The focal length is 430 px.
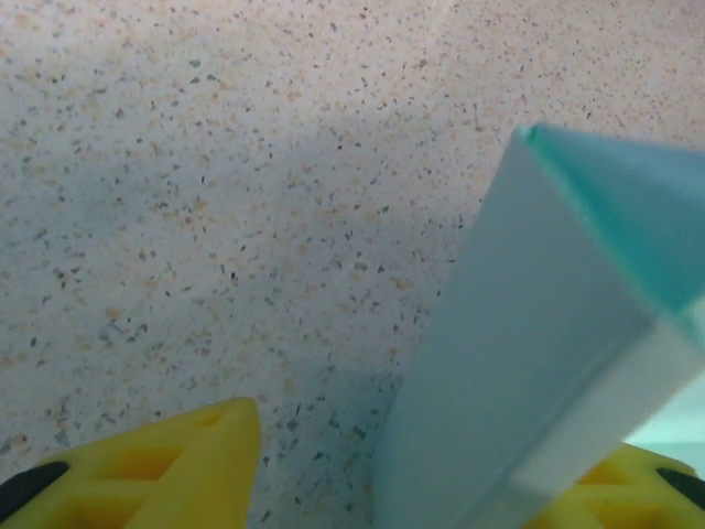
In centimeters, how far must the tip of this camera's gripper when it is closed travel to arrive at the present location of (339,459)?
4.2

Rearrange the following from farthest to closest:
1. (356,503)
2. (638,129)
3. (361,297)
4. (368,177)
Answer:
(638,129), (368,177), (361,297), (356,503)

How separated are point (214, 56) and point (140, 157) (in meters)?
0.06

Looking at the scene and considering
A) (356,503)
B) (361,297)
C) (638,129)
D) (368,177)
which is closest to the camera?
(356,503)

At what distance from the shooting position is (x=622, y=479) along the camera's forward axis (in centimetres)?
6.0

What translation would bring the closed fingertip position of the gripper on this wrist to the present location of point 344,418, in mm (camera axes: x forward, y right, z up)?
(40, -4, -14)

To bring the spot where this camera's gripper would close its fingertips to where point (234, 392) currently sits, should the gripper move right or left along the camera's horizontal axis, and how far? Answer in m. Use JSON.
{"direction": "left", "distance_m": 0.036}

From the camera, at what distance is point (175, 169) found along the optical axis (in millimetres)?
150

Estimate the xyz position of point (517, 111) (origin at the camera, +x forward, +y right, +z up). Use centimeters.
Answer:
(22.1, 8.5, 7.9)

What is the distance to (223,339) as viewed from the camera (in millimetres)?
131

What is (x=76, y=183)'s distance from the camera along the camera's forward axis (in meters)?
0.14

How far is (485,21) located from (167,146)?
19.8 cm

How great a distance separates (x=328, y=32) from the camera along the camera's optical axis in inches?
7.97

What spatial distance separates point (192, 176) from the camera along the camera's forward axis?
0.15 metres

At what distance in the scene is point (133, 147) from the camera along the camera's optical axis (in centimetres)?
14.8

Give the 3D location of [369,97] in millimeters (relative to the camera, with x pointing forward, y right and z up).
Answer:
(193, 8, 75)

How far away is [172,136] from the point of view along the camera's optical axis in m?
0.15

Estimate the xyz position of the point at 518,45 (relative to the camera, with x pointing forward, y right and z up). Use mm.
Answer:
(247, 96, 127)

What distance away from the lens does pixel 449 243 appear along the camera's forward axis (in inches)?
6.81

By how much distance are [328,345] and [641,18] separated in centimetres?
34.5

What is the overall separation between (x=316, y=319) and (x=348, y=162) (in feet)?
0.22

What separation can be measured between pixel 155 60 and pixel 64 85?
0.112 ft

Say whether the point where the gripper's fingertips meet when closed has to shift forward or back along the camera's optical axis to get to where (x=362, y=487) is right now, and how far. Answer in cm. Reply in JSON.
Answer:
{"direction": "forward", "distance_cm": 3.3}

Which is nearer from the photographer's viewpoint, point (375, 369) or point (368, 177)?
point (375, 369)

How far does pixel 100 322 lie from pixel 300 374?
2.37 inches

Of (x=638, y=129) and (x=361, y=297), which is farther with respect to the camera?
(x=638, y=129)

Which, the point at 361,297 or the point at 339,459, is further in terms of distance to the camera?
the point at 361,297
